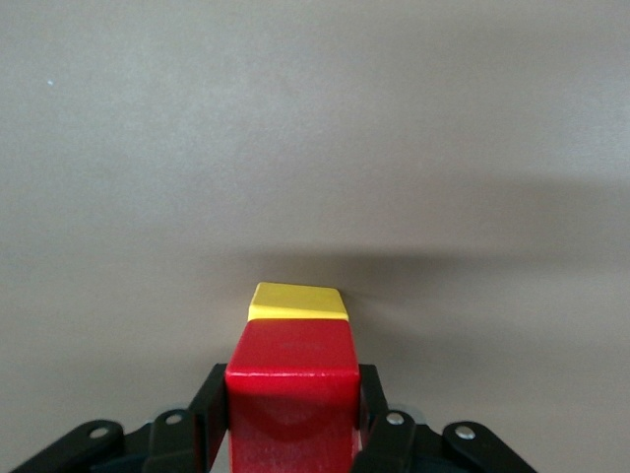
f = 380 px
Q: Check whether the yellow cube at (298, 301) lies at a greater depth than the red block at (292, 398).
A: yes
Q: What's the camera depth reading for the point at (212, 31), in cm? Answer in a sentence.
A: The camera sees the point at (212, 31) at a depth of 21.3 centimetres.
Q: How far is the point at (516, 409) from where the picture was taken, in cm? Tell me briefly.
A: The point at (516, 409) is at a depth of 25.6 centimetres.
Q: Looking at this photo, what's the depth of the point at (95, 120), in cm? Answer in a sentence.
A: The point at (95, 120) has a depth from the camera of 21.7 centimetres.
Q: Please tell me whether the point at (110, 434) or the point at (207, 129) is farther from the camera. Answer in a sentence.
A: Checking the point at (110, 434) against the point at (207, 129), the farther from the camera turns out to be the point at (207, 129).
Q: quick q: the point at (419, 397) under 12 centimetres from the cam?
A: no
